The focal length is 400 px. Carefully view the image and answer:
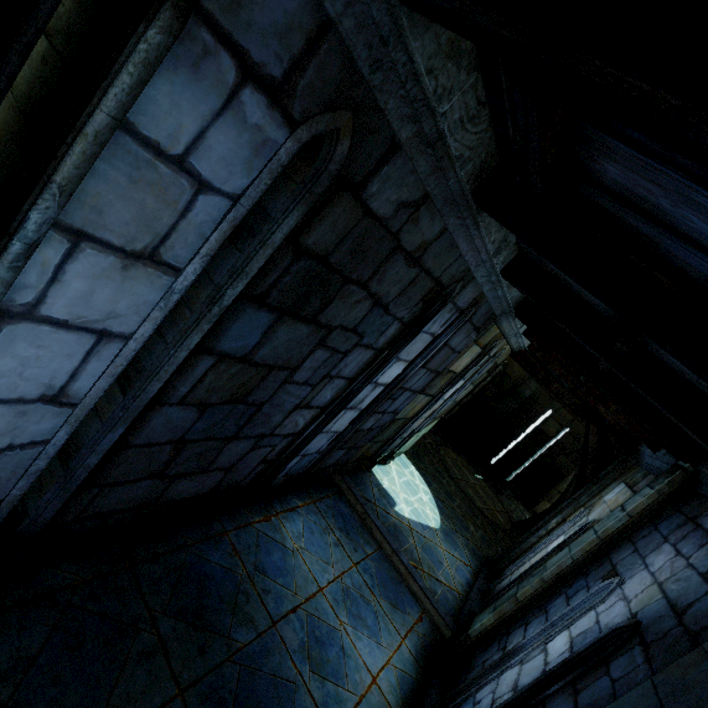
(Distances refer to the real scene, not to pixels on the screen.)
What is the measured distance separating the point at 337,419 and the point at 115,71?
425 cm

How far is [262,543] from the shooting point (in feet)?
15.5

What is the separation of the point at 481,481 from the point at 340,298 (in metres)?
13.1

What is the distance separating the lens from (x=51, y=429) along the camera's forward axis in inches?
88.8

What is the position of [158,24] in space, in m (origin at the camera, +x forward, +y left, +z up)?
(1.25, 0.62, 1.05)

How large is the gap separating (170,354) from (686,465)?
19.2 feet

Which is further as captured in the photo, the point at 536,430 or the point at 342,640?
the point at 536,430

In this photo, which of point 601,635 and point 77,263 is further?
point 601,635

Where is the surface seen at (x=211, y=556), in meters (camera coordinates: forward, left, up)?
(4.12, 1.45, -2.07)

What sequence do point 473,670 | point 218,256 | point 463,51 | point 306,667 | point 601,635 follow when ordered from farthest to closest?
point 473,670 > point 306,667 > point 601,635 > point 218,256 > point 463,51

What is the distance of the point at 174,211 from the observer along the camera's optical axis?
5.78 feet

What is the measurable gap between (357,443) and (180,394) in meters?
4.17

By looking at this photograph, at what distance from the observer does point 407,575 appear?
627cm

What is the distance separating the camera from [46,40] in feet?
4.80

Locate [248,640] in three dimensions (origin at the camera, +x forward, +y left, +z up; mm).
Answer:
(3735, 972, -2653)

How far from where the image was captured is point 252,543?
462cm

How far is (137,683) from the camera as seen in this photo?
9.55 feet

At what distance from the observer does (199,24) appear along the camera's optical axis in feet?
4.38

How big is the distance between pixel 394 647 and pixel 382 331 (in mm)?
4026

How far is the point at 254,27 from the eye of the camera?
1431mm

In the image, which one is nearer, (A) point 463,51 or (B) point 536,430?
(A) point 463,51

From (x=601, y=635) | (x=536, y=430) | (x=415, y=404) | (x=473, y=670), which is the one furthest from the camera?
(x=536, y=430)

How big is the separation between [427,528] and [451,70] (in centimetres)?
808
